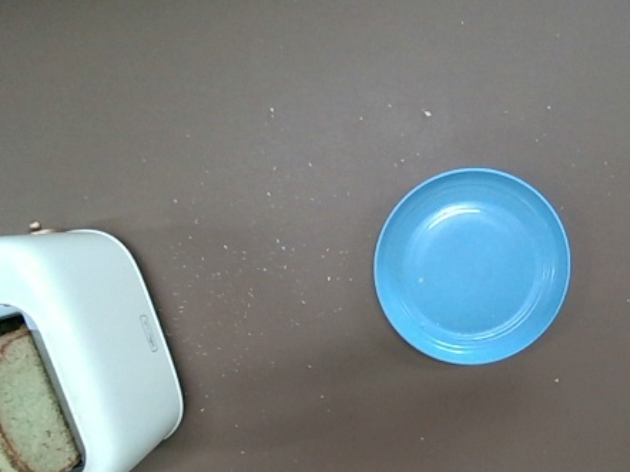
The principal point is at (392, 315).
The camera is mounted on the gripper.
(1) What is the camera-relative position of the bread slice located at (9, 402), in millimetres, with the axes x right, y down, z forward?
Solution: (-262, 60, 375)
